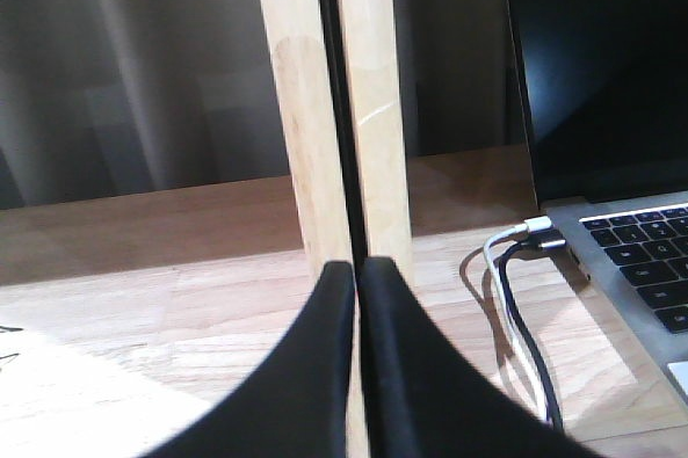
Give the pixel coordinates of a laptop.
<627, 42>

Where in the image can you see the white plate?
Not in the image

